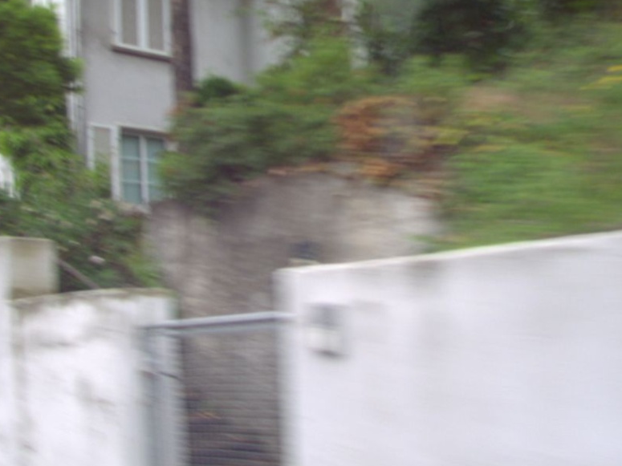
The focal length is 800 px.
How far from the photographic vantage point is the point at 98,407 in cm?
478

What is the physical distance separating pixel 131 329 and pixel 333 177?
2038 mm

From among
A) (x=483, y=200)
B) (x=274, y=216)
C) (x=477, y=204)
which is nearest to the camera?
(x=477, y=204)

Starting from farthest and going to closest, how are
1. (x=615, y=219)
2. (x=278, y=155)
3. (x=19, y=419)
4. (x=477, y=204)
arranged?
(x=278, y=155), (x=19, y=419), (x=477, y=204), (x=615, y=219)

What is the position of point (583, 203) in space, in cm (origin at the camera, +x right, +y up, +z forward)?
(127, 13, 390)

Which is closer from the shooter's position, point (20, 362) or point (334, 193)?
point (20, 362)

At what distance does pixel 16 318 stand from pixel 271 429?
2093mm

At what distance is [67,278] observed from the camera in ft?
19.5

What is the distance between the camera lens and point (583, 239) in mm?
3091

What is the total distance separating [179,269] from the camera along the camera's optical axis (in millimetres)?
6964

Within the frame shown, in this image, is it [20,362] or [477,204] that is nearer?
[477,204]

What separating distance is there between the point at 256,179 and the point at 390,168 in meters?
1.30

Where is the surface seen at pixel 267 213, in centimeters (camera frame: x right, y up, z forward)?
(-36, 14, 645)

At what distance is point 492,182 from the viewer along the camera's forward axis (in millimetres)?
4740

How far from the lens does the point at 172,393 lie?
15.3ft

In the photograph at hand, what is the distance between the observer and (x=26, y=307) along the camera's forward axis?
5303mm

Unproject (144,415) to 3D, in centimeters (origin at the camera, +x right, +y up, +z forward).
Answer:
(-102, -108, 476)

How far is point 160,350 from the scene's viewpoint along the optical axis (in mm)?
4956

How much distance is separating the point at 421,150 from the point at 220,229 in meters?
1.92

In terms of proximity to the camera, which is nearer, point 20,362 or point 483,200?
point 483,200

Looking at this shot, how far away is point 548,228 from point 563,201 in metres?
0.45

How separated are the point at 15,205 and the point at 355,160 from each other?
4.06 meters

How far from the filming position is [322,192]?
6.13 meters
